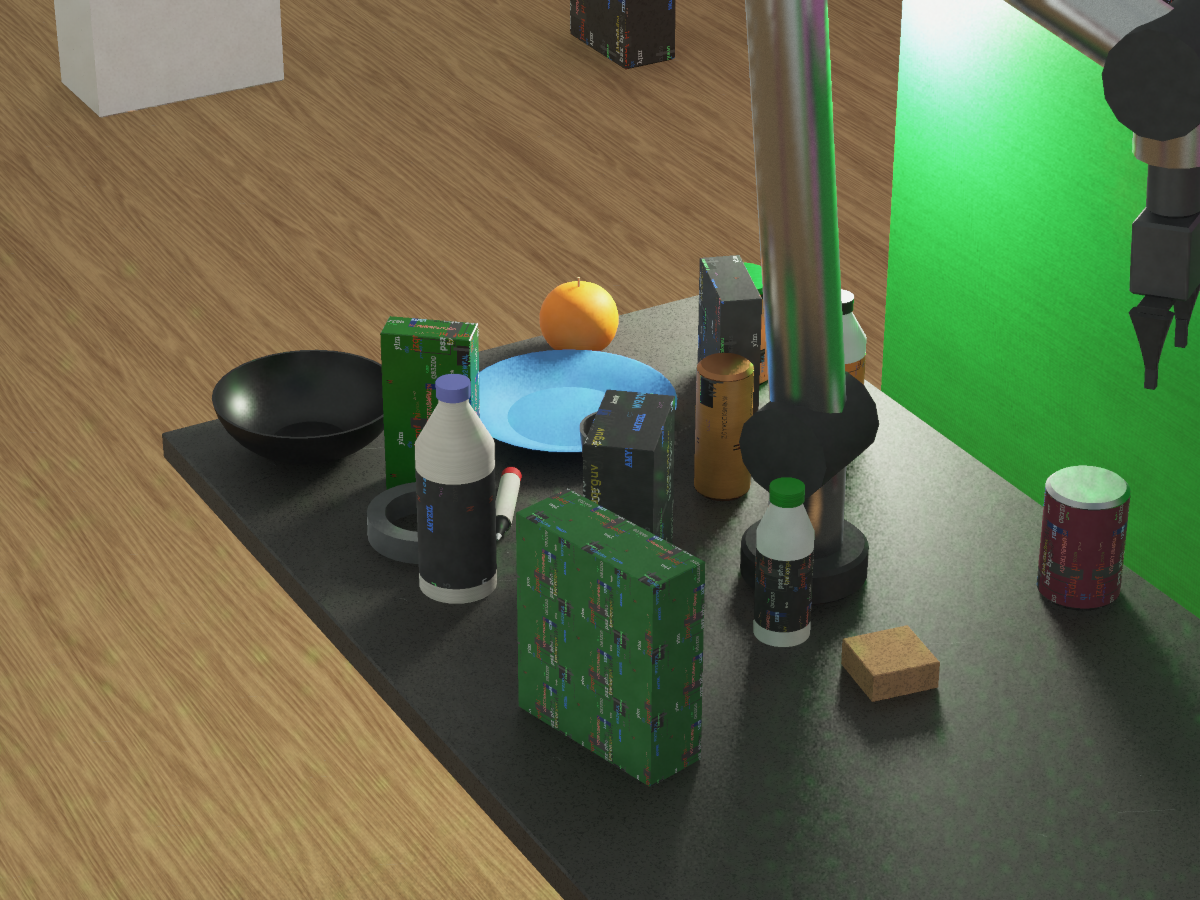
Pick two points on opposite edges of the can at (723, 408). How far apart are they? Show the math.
True span ≈ 14.1 cm
Endpoints: (722, 500), (725, 353)
Span in pixels = √((725 − 722)² + (500 − 353)²) = 147 px
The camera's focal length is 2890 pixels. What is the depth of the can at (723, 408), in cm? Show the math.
Depth = focal length × true span / span in pixels = 2890 × 14.1 / 147 = 277.2 cm
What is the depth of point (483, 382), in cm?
288.5
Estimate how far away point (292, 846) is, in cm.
353.6
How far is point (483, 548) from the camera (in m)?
2.545
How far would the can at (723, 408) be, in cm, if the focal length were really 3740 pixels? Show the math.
Depth = focal length × true span / span in pixels = 3740 × 14.1 / 147 = 358.7 cm
